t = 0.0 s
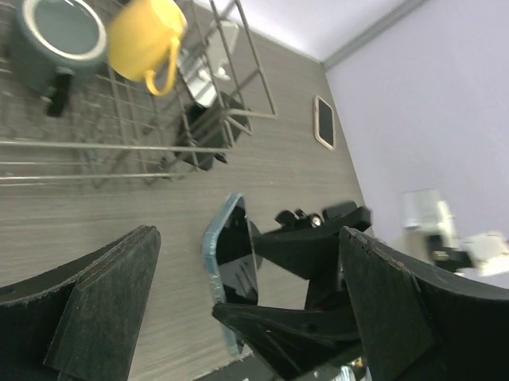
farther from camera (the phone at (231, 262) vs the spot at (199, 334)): the spot at (199, 334)
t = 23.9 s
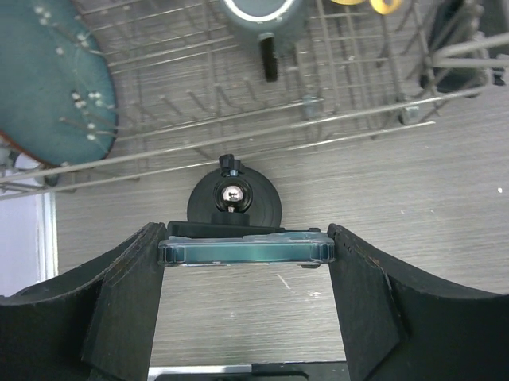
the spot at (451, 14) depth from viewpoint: 0.380 m
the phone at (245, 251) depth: 0.121 m
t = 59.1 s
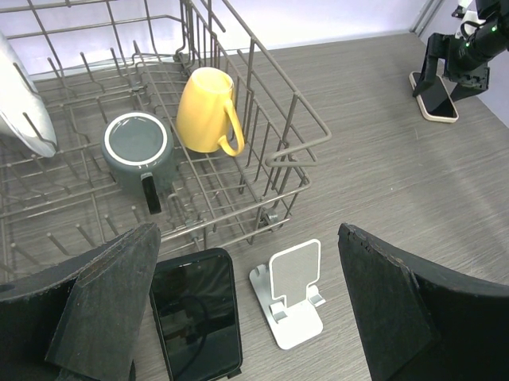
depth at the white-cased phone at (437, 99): 0.686 m
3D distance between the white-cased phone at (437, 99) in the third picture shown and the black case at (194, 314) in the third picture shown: 0.690 m
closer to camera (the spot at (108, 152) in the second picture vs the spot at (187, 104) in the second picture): the spot at (108, 152) in the second picture
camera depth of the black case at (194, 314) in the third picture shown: 0.281 m
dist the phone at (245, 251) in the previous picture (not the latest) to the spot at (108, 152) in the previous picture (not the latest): 0.303 m
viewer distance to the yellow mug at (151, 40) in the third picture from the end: 0.390 m
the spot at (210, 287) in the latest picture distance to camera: 0.279 m
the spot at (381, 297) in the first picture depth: 0.099 m
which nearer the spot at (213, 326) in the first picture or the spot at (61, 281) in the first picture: the spot at (61, 281) in the first picture
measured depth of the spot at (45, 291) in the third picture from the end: 0.069 m
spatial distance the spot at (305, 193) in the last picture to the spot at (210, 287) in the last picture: 0.283 m
